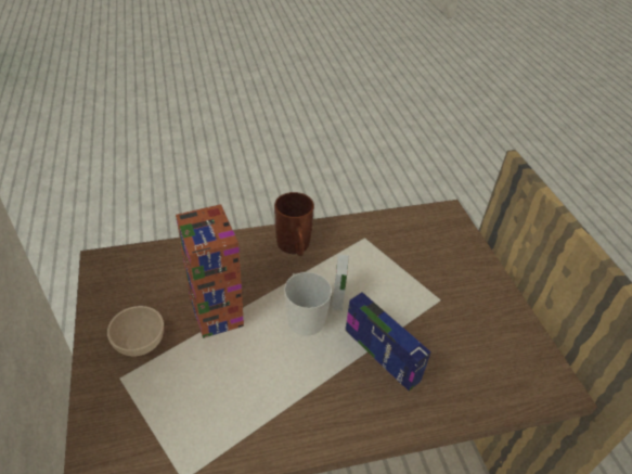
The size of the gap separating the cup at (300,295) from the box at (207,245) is 7 cm.
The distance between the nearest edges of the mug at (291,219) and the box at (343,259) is 8 cm.
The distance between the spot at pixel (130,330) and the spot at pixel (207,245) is 26 cm.
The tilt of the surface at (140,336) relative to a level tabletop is 1°.
